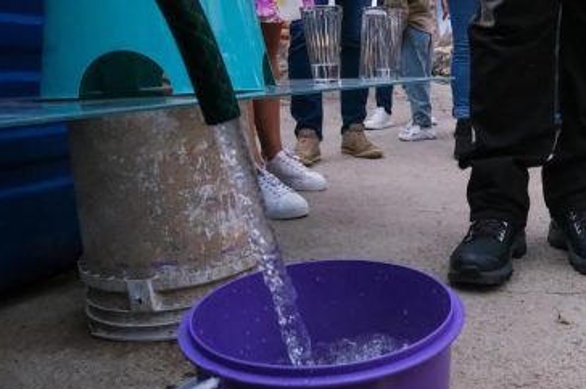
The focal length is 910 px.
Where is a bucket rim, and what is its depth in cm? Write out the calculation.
Pixel: (322, 372)
Edge pixels: (190, 359), (461, 327)
Size in the image = sqrt((461 - 190)**2 + (359 - 327)**2) = 273 px
Real size ~ 26.3 cm
Depth = focal length * real size / size in the image = 910 * 26.3 / 273 = 87.7 cm
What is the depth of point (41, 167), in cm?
182.5
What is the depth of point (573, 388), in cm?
130.6
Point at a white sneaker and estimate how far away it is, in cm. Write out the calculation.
Pixel: (295, 174)
Edge pixels: (269, 159), (324, 188)
Size in the image = sqrt((324 - 269)**2 + (188 - 159)**2) = 62 px
Real size ~ 17.7 cm
Depth = focal length * real size / size in the image = 910 * 17.7 / 62 = 259.8 cm
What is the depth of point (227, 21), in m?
1.44
